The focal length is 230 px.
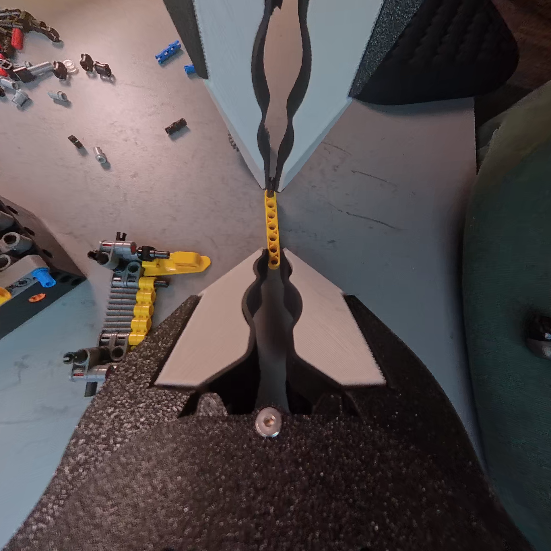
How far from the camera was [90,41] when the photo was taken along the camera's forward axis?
18.1 centimetres

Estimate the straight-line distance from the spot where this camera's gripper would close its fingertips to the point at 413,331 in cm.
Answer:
10.7

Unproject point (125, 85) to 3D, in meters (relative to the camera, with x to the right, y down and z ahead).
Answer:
(-0.114, -0.144, 0.176)

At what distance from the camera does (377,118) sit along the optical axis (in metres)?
0.196

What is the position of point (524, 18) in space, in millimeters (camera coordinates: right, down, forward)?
(1560, -1607, 1447)

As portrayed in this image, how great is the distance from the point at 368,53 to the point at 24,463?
0.239m

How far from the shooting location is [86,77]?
17.3cm

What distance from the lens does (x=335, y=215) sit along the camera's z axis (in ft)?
0.556

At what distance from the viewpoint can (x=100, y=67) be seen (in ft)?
0.556

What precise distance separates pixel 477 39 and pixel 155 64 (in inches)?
10.82

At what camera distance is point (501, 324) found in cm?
13.3

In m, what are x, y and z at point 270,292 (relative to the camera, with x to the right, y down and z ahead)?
(-0.003, 0.011, 0.151)

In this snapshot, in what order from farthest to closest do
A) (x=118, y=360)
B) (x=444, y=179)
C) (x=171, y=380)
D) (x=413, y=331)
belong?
1. (x=444, y=179)
2. (x=413, y=331)
3. (x=118, y=360)
4. (x=171, y=380)

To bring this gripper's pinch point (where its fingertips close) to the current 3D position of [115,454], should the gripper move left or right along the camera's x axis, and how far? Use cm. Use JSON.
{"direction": "left", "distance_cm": 3.3}

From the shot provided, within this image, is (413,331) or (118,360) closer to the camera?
(118,360)

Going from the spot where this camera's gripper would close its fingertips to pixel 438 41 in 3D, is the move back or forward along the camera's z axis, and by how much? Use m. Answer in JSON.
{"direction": "forward", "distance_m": 0.043}

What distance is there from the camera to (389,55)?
0.607 ft

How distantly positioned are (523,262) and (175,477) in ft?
0.597

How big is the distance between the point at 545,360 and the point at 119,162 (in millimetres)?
275

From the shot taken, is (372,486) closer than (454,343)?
Yes

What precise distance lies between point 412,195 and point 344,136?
0.072 m

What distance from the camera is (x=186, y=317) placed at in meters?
0.085

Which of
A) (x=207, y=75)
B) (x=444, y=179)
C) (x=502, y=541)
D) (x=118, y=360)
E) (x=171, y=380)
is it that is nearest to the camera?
(x=502, y=541)

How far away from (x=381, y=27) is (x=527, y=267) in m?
0.137

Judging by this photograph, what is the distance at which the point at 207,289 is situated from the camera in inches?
3.93

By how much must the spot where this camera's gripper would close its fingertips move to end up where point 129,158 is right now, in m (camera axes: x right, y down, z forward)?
(-0.102, -0.067, 0.009)

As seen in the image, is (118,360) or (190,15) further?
(118,360)
